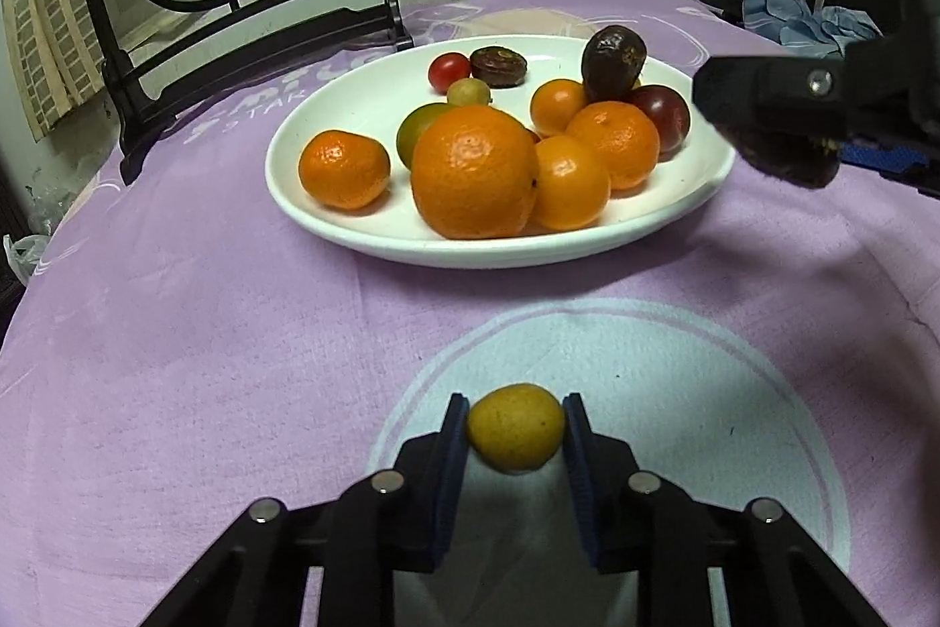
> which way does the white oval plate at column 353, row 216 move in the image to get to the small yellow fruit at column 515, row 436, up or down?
down
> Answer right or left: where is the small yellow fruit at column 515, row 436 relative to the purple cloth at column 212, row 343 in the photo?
right
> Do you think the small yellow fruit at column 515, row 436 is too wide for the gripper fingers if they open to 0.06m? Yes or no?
No
